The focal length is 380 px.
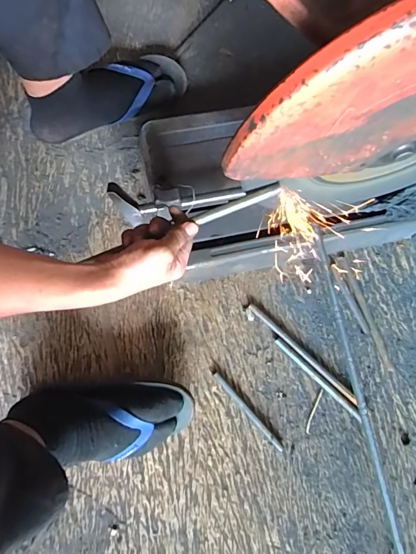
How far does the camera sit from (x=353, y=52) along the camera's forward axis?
9.14 inches

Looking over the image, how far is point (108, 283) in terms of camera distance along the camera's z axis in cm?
37.3

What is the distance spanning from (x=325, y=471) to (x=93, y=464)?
0.348m

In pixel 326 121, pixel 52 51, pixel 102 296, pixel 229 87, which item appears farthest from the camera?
pixel 229 87

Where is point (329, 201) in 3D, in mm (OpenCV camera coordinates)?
(155, -96, 485)

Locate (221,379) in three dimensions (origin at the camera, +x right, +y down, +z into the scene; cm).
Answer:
(2.2, 16.0, 59.6)

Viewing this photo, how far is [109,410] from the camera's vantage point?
0.508 m

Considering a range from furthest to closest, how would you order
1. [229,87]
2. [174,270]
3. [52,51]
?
[229,87] → [52,51] → [174,270]

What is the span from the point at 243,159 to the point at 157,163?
0.312 m

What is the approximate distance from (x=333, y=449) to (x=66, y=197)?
593 mm

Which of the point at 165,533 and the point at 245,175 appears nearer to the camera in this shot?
the point at 245,175

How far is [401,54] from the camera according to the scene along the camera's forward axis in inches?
9.24

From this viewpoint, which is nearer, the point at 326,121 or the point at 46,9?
the point at 326,121

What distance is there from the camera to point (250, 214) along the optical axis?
0.587 m

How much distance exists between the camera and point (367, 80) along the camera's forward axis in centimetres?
25.0

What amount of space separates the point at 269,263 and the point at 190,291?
137mm

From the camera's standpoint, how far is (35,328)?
0.596 m

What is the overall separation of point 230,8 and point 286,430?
0.777 metres

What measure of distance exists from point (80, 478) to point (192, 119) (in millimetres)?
575

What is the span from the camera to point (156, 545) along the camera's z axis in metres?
0.544

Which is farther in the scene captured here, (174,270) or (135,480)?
(135,480)

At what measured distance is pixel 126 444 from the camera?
1.686 feet

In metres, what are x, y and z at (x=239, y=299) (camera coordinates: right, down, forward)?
(0.052, 0.038, 0.630)
